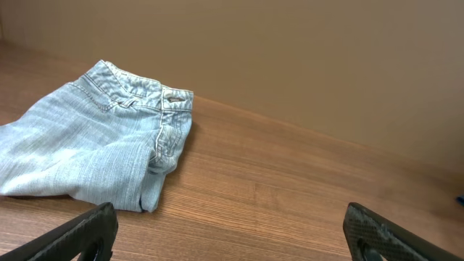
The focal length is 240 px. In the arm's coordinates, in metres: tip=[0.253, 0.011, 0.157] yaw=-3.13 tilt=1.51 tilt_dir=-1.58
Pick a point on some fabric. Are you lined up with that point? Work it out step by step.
Fabric: at (102, 164)
Where the gripper would land, going straight down: below the image
Gap right in the image ≈ -0.109 m
Gap up in the image ≈ 0.135 m
Image right, in the arm's axes = (cos(yaw), sin(yaw)) = (cos(-3.13), sin(-3.13)) = (-1.000, -0.012)
Image up, in the arm's axes = (-sin(yaw), cos(yaw)) = (0.012, -1.000)
Move = gap right * image right + gap up * image up = -0.109 * (-1.000, -0.012) + 0.135 * (0.012, -1.000) = (0.111, -0.134) m
Target = tip + move = (0.253, 0.011) + (0.111, -0.134) = (0.364, -0.123) m
Distance to move = sqrt(0.111^2 + (-0.134)^2) = 0.174 m
Lined up (within 0.02 m)? 0.174 >= 0.02, so no
